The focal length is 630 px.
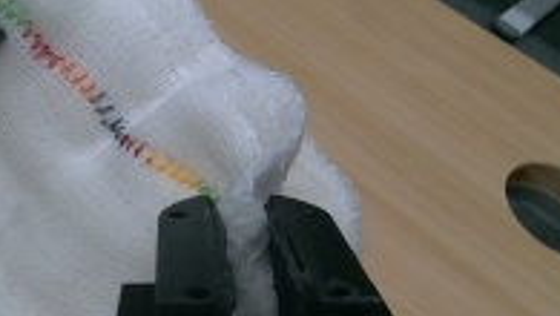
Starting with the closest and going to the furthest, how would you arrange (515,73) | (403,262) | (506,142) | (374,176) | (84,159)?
(84,159), (403,262), (374,176), (506,142), (515,73)

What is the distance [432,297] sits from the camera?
23.4 centimetres

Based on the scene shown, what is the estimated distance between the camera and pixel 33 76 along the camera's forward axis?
0.106 metres

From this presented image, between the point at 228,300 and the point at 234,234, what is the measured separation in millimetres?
13

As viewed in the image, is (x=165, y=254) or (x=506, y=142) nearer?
(x=165, y=254)

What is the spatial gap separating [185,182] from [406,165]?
0.190 metres

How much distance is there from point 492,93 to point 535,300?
113 millimetres

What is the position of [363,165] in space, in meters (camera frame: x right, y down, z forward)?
(0.033, 0.003, 0.266)

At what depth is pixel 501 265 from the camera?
253 mm

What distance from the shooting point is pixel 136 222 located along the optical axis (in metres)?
0.095

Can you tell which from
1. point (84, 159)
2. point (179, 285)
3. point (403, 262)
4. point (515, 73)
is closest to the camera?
point (179, 285)

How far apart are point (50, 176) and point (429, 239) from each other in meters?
0.178

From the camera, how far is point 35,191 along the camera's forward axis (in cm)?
10.5

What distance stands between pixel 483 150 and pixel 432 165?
30 millimetres

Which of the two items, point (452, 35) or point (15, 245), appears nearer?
point (15, 245)

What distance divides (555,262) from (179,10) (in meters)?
0.208

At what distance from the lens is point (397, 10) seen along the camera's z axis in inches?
13.59

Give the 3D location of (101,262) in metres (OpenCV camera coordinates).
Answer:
(-0.028, 0.017, 0.095)

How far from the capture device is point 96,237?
0.316 feet

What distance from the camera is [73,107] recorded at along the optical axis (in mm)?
104

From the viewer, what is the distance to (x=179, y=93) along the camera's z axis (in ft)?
0.334

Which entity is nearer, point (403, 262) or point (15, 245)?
point (15, 245)

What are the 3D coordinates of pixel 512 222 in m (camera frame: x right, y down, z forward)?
(0.094, 0.027, 0.270)
